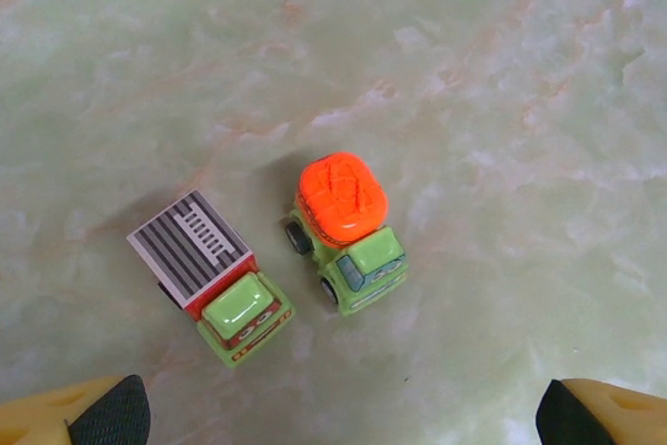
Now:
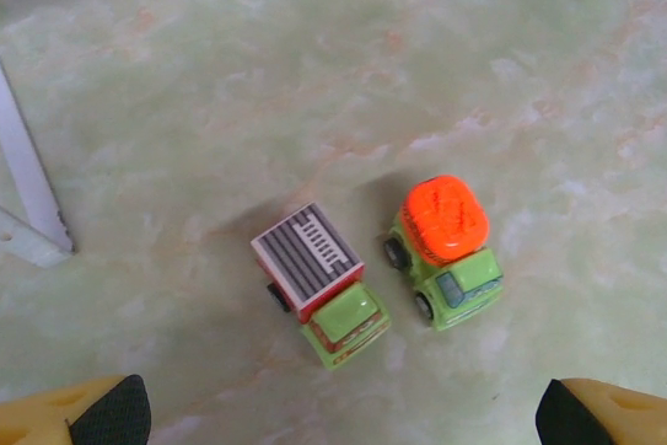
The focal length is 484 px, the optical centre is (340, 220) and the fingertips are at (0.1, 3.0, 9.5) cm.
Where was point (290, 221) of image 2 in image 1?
[170, 212]
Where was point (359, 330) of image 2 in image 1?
[256, 323]
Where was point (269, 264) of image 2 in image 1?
[147, 260]
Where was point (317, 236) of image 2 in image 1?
[201, 226]
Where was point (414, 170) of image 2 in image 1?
[316, 148]
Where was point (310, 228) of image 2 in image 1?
[192, 217]
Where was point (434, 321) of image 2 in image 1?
[339, 306]
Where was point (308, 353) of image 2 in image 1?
[206, 351]
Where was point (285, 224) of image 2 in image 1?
[164, 215]
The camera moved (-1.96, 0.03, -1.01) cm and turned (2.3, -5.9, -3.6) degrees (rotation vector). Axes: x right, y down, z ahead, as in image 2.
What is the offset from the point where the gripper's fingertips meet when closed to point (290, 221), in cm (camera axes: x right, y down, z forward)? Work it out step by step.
In image 1: (170, 212)
Lens distortion: small
Without the rotation = (170, 212) rotated by (-2.3, 5.9, 3.6) degrees = (224, 223)
Disparity in x = 224 − 290 = -66 px
Pixels from centre = 224 − 340 = -116 px
Depth = (focal length × move right − pixels from centre × move ahead) / disparity = (484 × (-1.96) − (-116) × (-1.01)) / (-66) = (-948.64 − 117.16) / (-66) = -1065.8 / (-66) = 16.1 cm
Right of the camera = (x − centre x) × depth / focal length = (290 − 340) × 16.1 / 484 = -1.7 cm
Down from the camera = (y − centre y) × depth / focal length = (221 − 220) × 16.1 / 484 = 0.0 cm
Offset = (right, down, depth) − fingertips = (-1.7, 0.0, 16.1) − (0.1, 3.0, 9.5) = (-1.8, -3.0, 6.6) cm
Between the fingers? no
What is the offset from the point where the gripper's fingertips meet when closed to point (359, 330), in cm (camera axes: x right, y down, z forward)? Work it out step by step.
In image 1: (256, 323)
Lens distortion: small
Without the rotation = (256, 323) rotated by (-2.3, 5.9, 3.6) degrees = (299, 338)
Disparity in x = 299 − 359 = -60 px
Pixels from centre = 299 − 340 = -41 px
Depth = (focal length × move right − pixels from centre × move ahead) / disparity = (484 × (-1.96) − (-41) × (-1.01)) / (-60) = (-948.64 − 41.41) / (-60) = -990.05 / (-60) = 16.5 cm
Right of the camera = (x − centre x) × depth / focal length = (359 − 340) × 16.5 / 484 = 0.6 cm
Down from the camera = (y − centre y) × depth / focal length = (330 − 220) × 16.5 / 484 = 3.8 cm
Offset = (right, down, depth) − fingertips = (0.6, 3.8, 16.5) − (0.1, 3.0, 9.5) = (0.5, 0.8, 7.0) cm
Between the fingers? no
